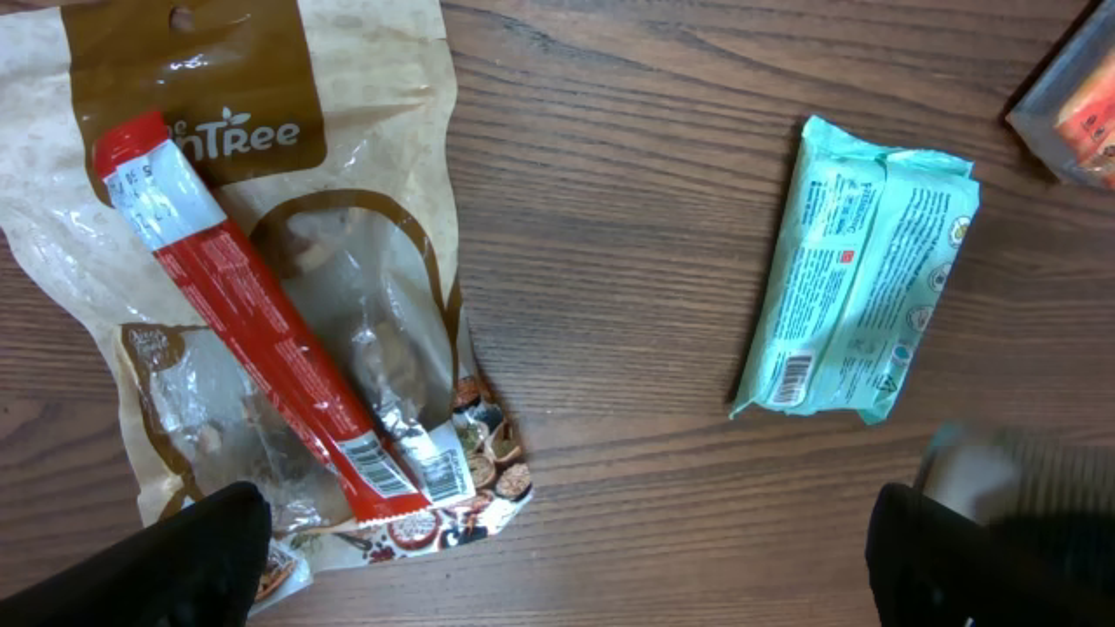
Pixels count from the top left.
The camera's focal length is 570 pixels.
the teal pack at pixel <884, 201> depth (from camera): 22 centimeters
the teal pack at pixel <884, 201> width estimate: 7 centimeters
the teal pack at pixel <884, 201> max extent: 11 centimeters
